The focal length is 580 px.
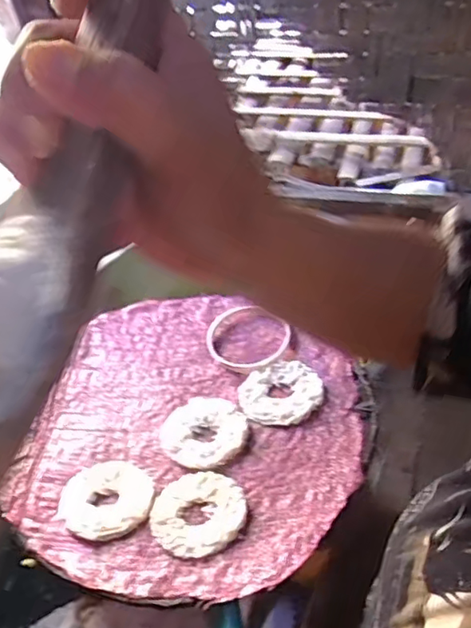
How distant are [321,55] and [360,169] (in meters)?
0.198

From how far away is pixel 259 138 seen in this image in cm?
108.9

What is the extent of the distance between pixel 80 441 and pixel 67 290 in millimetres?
436

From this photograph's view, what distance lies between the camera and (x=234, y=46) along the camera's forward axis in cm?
97.8

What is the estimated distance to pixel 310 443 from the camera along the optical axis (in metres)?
0.530

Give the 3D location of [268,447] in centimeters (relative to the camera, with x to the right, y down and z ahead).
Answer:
(3.1, 12.6, 53.7)

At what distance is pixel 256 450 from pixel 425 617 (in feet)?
0.842

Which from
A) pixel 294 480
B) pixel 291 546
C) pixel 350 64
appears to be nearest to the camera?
pixel 291 546

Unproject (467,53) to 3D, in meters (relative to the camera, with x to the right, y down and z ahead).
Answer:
(0.318, -0.352, 0.819)

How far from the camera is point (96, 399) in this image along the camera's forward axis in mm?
615

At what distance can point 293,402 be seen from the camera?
560 mm

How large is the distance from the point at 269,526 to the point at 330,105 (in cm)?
92.1

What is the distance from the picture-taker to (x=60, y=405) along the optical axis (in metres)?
0.614

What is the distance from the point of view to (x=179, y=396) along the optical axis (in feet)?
1.964

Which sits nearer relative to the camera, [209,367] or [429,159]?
[209,367]

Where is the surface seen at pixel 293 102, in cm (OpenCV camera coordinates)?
(11.7, -41.8, 120.2)

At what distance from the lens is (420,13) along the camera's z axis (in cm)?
81.0

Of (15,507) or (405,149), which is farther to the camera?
(405,149)

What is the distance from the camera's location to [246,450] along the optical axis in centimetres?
53.8

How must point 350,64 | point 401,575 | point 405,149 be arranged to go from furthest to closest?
point 405,149 > point 350,64 > point 401,575

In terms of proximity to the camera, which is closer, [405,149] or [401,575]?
[401,575]

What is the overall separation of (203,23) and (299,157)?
26.4 cm

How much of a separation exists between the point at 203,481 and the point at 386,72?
0.665 m
